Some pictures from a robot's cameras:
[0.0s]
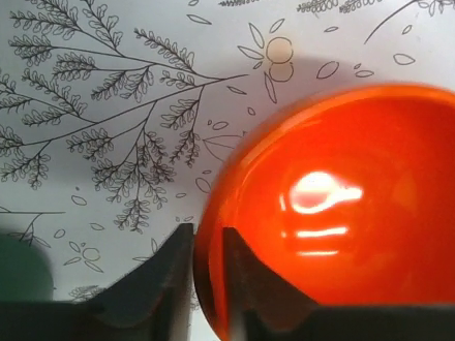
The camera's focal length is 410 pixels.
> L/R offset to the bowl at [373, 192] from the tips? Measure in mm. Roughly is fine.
63 mm right.
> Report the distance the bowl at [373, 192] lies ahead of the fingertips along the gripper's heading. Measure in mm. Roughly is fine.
15 mm.
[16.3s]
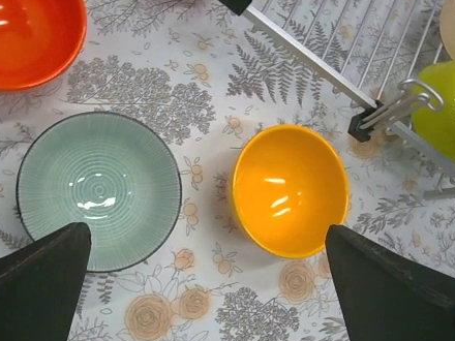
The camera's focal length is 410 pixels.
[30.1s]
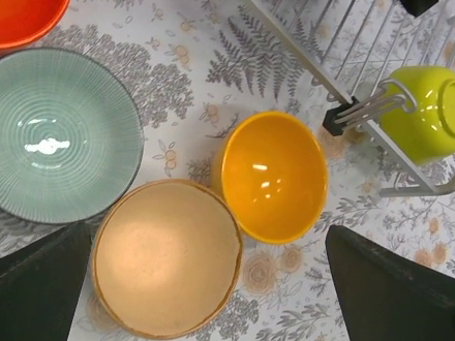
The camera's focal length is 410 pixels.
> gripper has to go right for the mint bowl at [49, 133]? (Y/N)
N.
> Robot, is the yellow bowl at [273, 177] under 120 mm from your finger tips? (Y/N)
N.
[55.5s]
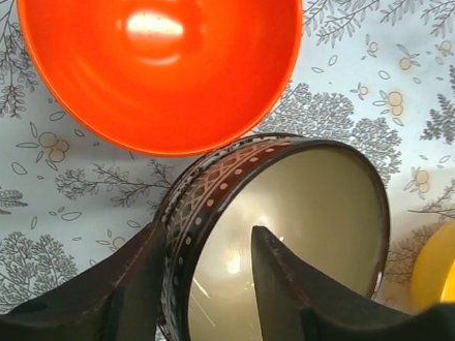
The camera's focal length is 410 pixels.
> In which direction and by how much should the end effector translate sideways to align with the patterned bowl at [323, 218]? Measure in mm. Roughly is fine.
55 mm right.
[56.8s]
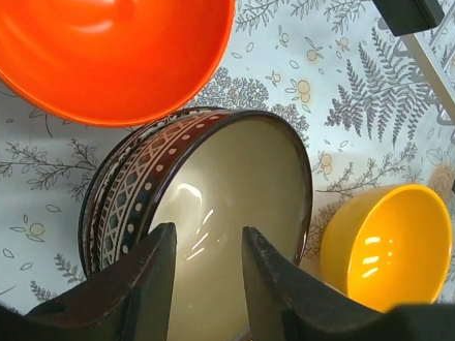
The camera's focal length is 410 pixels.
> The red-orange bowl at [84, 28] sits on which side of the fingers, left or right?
Left.
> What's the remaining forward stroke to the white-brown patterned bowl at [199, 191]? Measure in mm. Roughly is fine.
51 mm.
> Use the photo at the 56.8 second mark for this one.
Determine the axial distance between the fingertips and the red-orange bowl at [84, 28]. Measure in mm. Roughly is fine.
81 mm.
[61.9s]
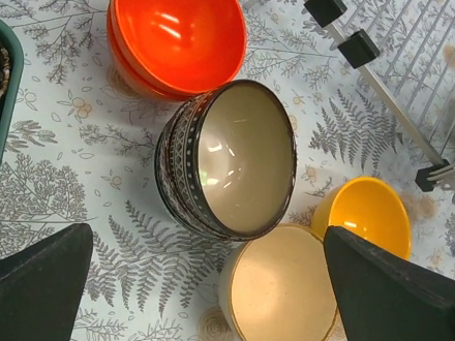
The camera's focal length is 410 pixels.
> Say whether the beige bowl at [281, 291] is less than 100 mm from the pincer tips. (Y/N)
N.
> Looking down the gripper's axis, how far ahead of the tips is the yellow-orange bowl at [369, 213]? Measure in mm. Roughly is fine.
167 mm.
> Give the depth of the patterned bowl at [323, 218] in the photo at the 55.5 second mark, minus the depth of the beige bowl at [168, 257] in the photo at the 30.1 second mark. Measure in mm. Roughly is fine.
-140 mm.
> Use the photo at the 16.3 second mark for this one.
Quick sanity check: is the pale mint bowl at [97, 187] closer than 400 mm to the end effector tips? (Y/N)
Y.
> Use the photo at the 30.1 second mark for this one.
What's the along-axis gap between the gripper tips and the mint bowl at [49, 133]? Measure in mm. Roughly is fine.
131 mm.
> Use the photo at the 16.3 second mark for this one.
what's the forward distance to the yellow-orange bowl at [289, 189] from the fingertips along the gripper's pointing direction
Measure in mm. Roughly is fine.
158 mm.
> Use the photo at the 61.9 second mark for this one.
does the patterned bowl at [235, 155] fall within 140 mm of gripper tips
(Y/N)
N.
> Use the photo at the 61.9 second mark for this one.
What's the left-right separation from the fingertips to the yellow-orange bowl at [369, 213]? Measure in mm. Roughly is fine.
166 mm right.
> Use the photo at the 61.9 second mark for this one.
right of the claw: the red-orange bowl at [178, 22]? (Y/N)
N.
